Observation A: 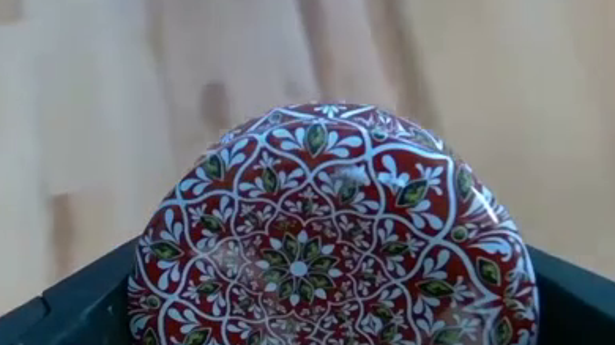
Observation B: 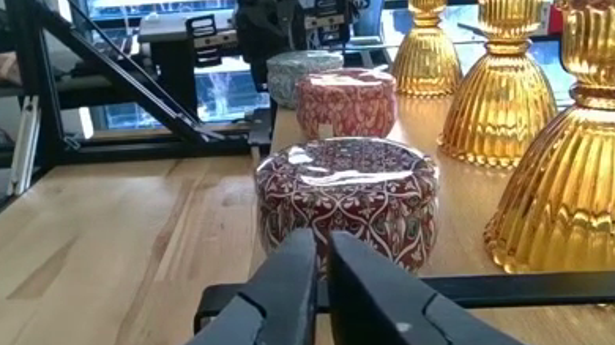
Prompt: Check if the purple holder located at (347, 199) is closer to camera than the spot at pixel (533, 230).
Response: yes

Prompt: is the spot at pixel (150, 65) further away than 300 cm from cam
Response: no

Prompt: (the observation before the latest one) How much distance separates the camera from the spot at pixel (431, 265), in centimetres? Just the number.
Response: 7.6

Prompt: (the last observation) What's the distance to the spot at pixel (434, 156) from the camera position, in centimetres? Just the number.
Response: 30.1

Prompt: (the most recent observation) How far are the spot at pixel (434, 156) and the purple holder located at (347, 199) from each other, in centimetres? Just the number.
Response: 16.2

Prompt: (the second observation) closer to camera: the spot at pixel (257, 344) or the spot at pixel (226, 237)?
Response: spot at pixel (257, 344)

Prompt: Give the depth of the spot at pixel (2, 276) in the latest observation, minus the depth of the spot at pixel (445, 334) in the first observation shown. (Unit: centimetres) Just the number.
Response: 39.1

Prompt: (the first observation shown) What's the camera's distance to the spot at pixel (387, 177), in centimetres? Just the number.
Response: 7.5

